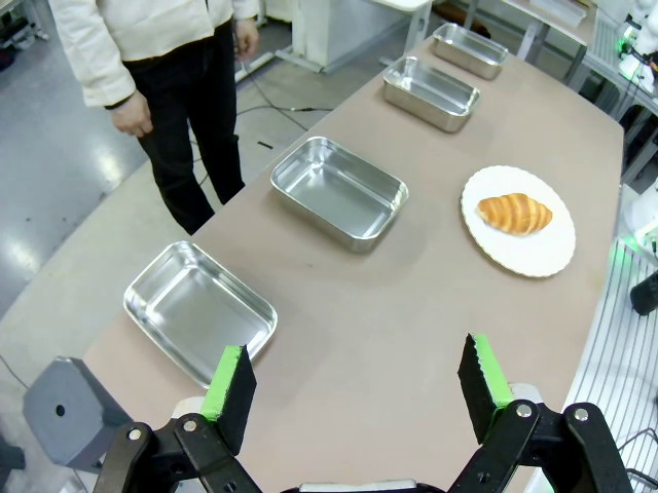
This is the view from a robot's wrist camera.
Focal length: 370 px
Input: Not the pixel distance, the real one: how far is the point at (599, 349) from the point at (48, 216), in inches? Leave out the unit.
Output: 90.8
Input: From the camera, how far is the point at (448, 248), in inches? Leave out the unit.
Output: 21.8
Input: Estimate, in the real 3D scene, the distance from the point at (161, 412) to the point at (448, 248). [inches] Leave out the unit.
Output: 18.5
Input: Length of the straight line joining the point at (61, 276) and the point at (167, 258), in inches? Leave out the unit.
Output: 56.1
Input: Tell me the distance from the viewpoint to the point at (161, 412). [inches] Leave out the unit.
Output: 16.2
